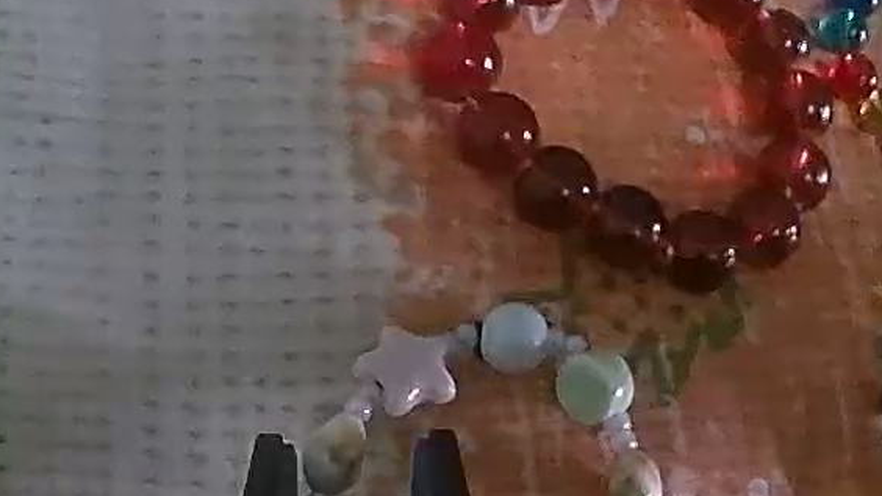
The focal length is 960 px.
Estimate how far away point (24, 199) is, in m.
0.139
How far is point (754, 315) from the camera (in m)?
0.147
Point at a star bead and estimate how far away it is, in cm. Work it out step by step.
Pixel: (408, 370)
Edge pixels: (352, 376), (445, 365)
Size in pixels = sqrt((445 - 352)^2 + (376 - 365)^2) = 94 px
True size ≈ 1.3 cm
Distance = focal length * true size / size in pixels = 960 * 1.3 / 94 = 13.3 cm
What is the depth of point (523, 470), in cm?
13.5
